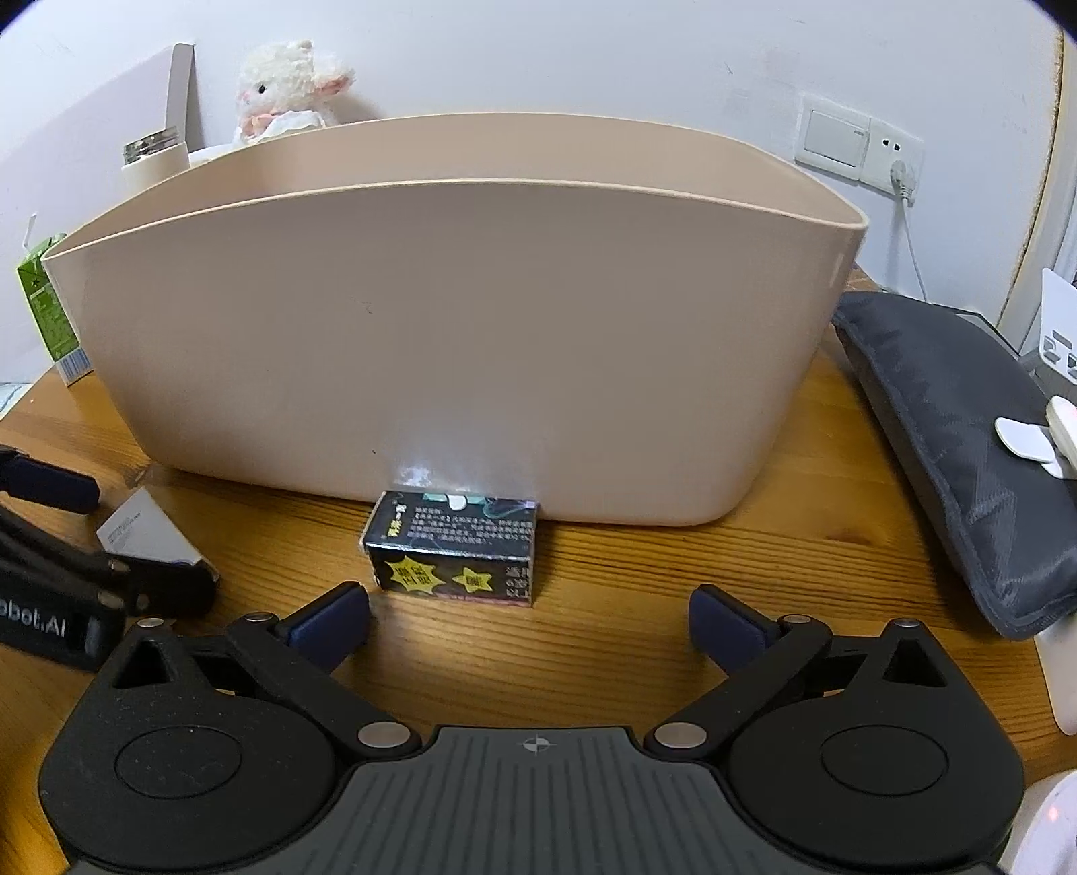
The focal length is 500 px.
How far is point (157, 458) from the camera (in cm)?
17.6
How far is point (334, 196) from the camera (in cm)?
8.6
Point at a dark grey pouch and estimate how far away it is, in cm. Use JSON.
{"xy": [936, 377], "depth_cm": 18.4}
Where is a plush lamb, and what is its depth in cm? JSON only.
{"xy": [286, 86], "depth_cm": 36.2}
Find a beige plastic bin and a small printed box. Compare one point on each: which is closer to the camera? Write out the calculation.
Beige plastic bin: pixel (585, 314), depth: about 10.6 cm
Small printed box: pixel (443, 545), depth: about 14.3 cm
Comparison: 10.6 < 14.3
Closer: beige plastic bin
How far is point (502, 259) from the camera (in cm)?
9.7
